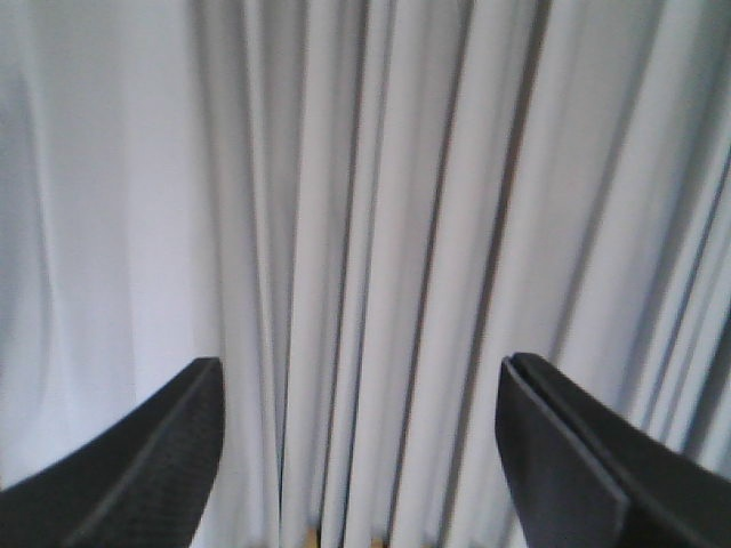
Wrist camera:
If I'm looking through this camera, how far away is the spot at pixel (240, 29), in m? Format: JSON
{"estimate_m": 0.834}

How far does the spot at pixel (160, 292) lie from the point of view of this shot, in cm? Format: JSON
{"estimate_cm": 94.2}

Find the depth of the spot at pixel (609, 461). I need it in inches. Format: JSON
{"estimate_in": 3.1}

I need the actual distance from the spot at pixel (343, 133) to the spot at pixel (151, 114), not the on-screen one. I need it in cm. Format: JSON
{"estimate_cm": 29.1}

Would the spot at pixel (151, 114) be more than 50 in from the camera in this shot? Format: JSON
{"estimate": false}

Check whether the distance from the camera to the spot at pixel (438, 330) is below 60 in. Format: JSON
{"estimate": true}

